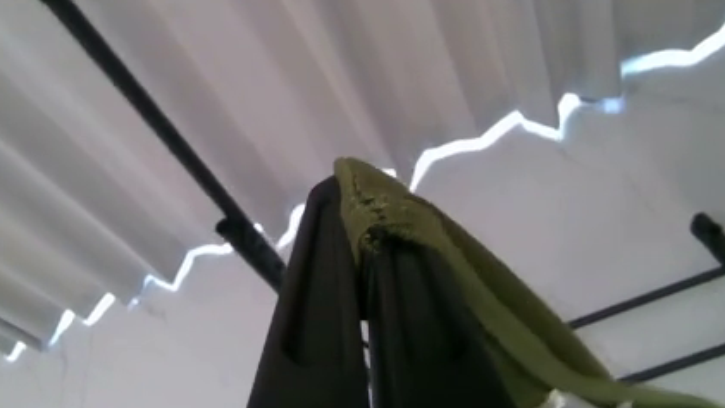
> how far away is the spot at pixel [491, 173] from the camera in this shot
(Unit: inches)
60.7 inches
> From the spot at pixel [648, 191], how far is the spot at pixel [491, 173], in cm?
36.7 centimeters
